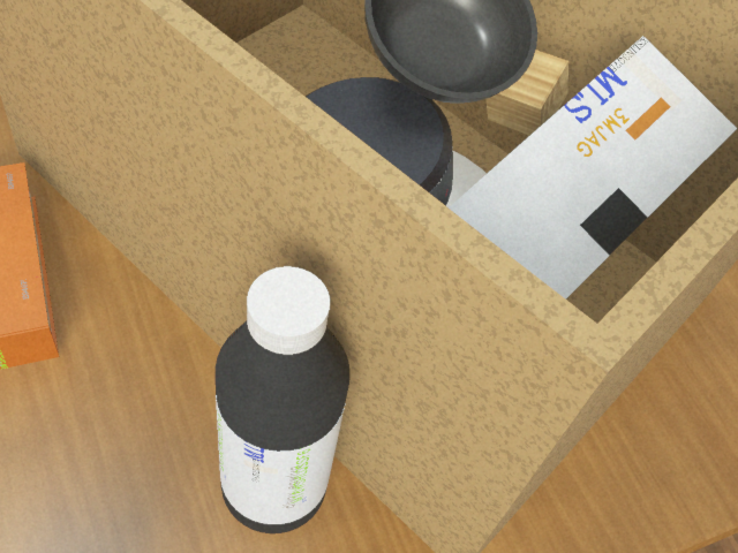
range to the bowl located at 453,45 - 43 cm
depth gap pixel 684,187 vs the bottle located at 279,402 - 19 cm
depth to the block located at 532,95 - 48 cm
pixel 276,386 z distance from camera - 33 cm
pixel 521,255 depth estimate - 40 cm
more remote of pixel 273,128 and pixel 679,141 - Pixel 679,141
